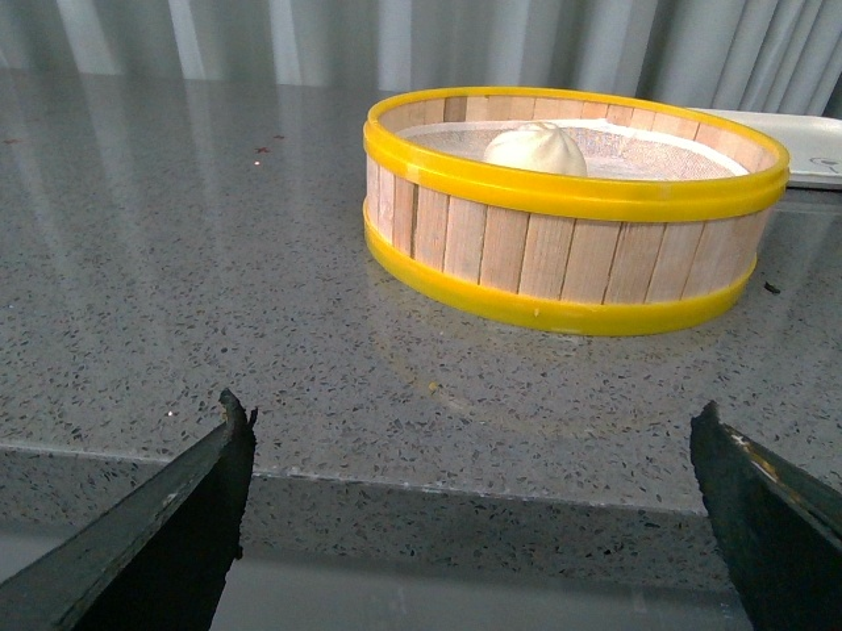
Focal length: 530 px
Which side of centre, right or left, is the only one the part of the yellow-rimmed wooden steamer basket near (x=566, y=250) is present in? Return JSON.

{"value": "right"}

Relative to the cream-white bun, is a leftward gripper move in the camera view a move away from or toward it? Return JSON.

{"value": "away from"}

